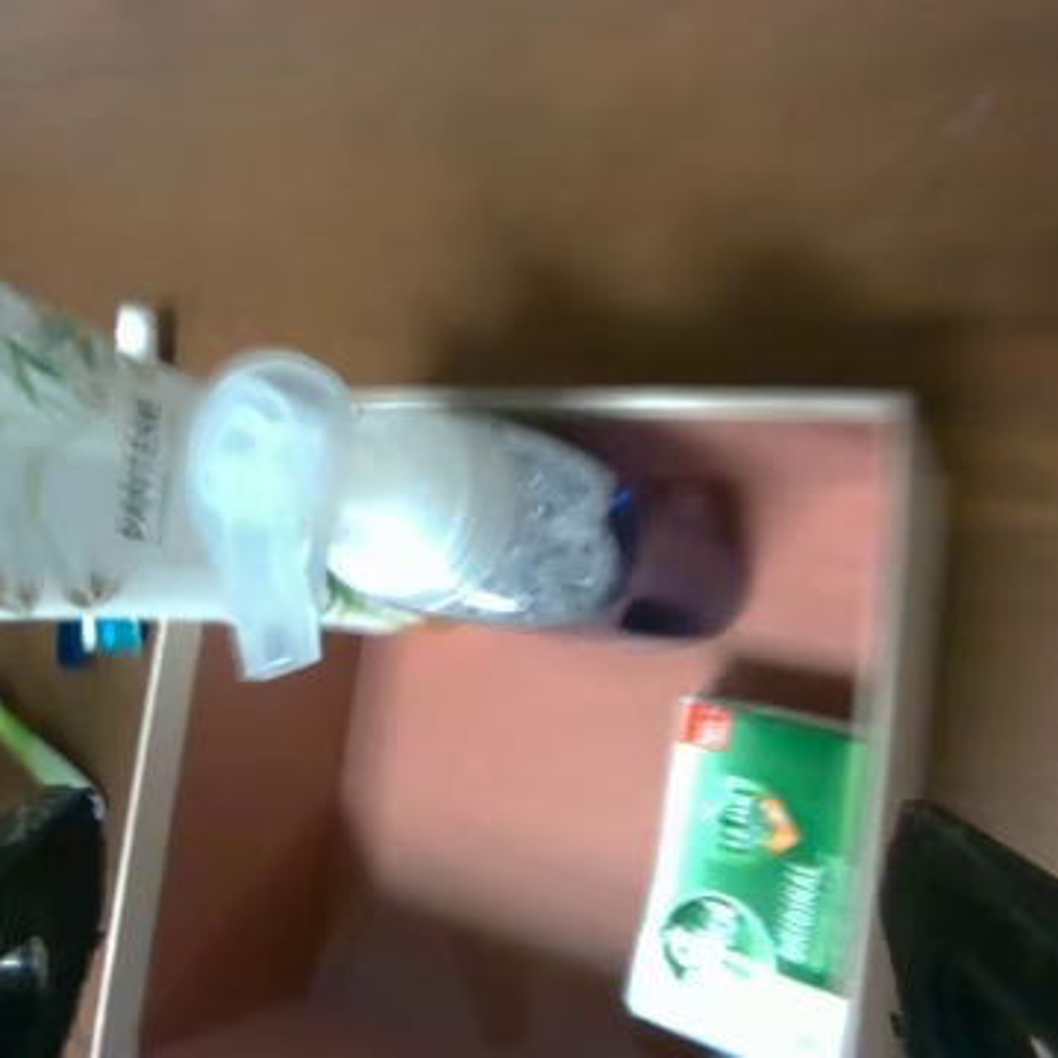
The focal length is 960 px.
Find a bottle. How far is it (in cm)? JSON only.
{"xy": [495, 527], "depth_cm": 18.9}
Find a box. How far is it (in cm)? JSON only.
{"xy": [742, 944], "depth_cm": 23.4}
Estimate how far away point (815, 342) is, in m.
0.283
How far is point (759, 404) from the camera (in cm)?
20.3
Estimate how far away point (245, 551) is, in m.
0.159
